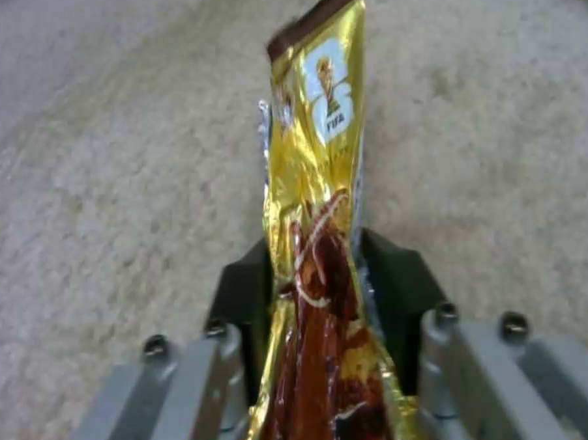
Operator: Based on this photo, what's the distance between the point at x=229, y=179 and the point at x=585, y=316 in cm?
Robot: ~14.0 centimetres
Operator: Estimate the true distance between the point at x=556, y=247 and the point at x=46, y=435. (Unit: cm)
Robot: ~19.3 centimetres
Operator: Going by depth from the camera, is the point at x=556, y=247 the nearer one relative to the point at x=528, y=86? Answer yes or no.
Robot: yes
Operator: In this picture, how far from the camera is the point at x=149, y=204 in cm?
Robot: ~15.4 centimetres
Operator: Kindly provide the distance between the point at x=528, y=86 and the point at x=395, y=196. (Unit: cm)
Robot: ~7.7 centimetres
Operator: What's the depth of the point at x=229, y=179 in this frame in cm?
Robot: ~15.3 centimetres
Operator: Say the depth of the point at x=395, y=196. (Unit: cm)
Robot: ~13.4 centimetres
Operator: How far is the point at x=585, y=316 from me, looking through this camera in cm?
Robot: ~10.5 centimetres
